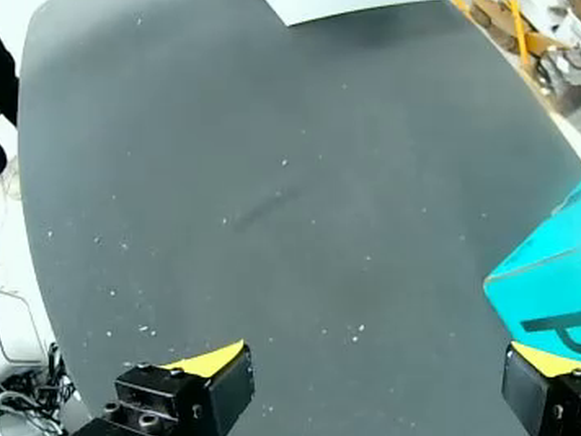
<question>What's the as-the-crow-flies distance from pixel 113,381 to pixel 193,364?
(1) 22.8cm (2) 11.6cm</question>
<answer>1</answer>
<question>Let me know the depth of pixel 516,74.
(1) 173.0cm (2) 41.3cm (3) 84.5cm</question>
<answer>2</answer>
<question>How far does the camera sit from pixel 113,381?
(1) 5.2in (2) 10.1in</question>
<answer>2</answer>
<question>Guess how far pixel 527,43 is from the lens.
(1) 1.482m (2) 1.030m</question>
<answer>1</answer>
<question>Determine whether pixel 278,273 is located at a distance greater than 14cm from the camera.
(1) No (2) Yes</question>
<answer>2</answer>
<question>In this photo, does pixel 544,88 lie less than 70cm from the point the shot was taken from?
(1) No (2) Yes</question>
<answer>1</answer>
